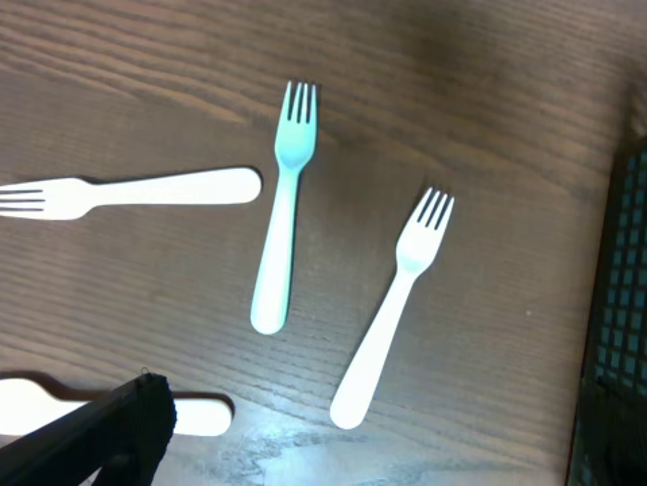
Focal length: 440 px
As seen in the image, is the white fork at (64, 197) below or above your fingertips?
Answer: above
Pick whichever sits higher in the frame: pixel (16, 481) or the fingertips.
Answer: the fingertips
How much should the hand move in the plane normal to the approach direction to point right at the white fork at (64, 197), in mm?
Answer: 197 mm left, then 24 mm down
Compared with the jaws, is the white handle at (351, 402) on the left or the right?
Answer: left
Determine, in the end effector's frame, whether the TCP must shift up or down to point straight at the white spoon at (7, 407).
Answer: down
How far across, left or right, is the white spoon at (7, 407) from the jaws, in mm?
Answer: 223 mm left
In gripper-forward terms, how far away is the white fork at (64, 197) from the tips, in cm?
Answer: 19.1 cm
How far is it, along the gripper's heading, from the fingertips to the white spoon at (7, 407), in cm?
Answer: 12.3 cm
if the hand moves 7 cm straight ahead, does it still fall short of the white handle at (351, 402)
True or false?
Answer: true
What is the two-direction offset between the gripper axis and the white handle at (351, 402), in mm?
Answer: 13 mm left, then 143 mm down
